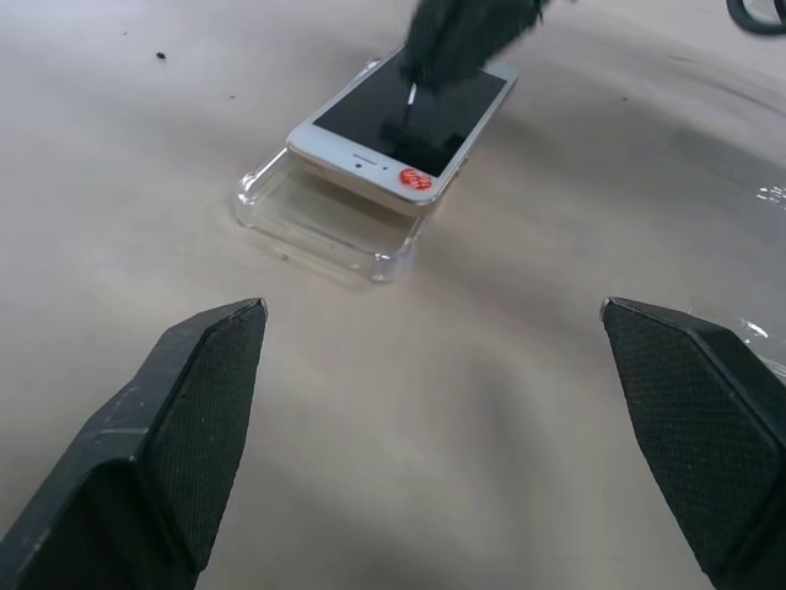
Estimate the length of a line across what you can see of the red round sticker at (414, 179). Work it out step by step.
True size ≈ 1.0 cm
Endpoints: (400, 173), (429, 186)
Apparent size = √((429 − 400)² + (186 − 173)²) = 32 px
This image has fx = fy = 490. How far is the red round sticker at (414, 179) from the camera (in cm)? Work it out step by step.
Depth = focal length × true size / apparent size = 490 × 1.0 / 32 = 15.3 cm
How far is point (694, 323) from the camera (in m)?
0.077
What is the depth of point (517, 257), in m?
0.161
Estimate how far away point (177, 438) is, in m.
0.061
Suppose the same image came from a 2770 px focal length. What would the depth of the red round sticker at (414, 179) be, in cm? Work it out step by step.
Depth = focal length × true size / apparent size = 2770 × 1.0 / 32 = 86.6 cm
